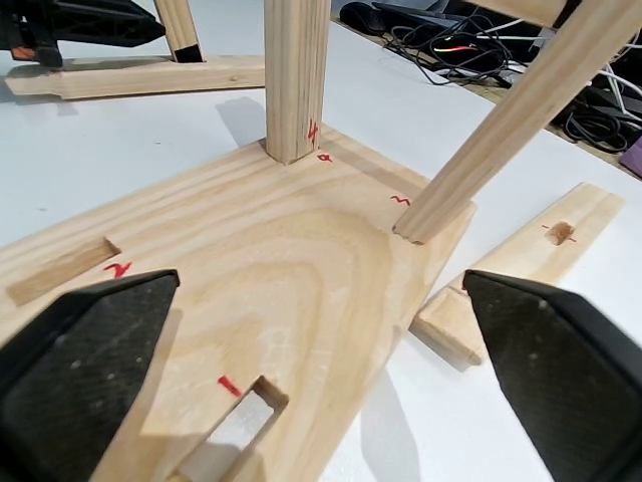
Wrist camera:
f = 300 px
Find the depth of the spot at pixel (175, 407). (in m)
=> 0.090m.
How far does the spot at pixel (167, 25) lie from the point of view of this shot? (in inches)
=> 9.8in.
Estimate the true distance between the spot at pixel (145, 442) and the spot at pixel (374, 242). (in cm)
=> 11.7cm.
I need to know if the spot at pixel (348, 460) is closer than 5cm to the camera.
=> No.
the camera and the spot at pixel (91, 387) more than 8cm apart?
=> No.
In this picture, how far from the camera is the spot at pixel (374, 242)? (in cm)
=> 15.2cm.
